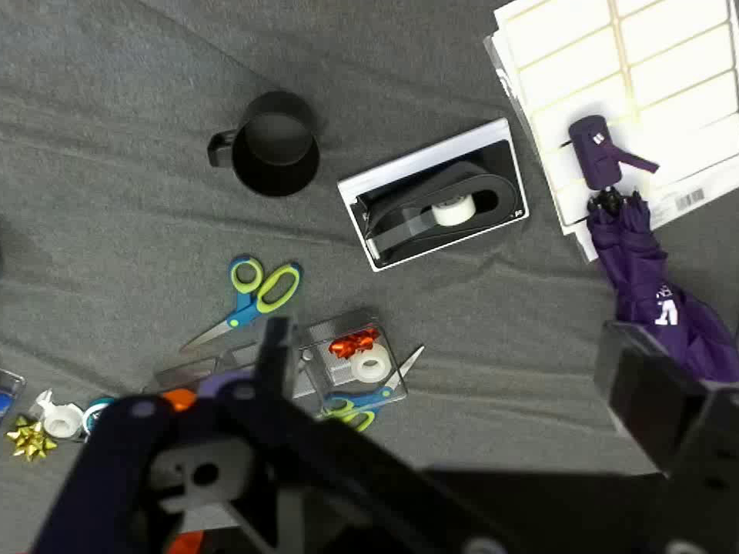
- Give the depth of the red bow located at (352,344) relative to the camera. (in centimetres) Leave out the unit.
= 73.6
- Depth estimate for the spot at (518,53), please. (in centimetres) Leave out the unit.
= 59.5
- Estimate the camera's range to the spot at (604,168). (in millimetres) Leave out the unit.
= 639
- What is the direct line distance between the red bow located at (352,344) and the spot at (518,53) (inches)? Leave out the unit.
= 15.4
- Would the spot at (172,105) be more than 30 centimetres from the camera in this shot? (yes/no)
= Yes.
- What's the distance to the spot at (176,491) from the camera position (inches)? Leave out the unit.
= 4.3
